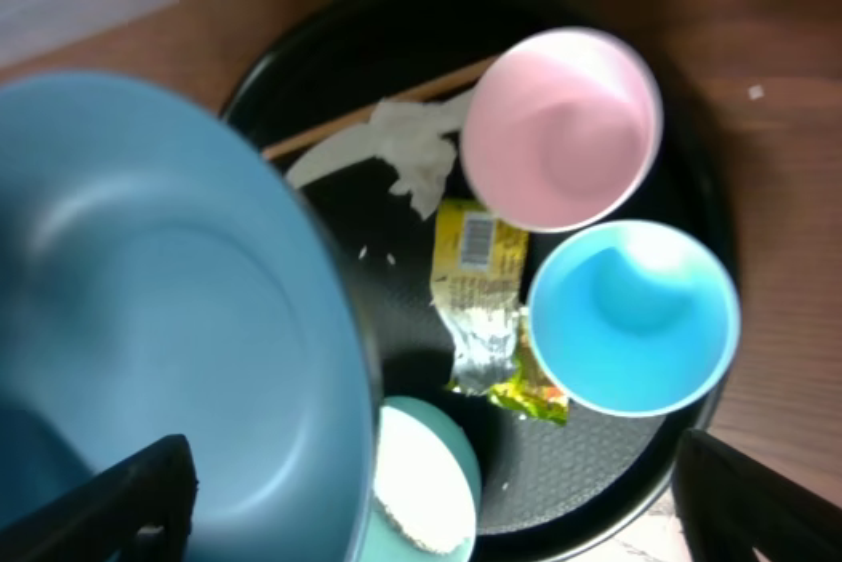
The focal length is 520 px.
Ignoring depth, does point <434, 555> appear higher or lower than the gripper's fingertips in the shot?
Lower
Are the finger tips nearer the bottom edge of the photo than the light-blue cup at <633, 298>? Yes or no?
Yes
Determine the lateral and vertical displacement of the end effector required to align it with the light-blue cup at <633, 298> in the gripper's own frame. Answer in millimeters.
106 mm to the right and 49 mm down
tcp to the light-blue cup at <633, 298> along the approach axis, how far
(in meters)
0.175 m
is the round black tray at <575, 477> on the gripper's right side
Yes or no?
Yes
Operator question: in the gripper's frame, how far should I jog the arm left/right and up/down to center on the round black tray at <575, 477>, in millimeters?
83 mm to the right and 156 mm down
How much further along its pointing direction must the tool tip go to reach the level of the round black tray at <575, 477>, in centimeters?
15.7 cm
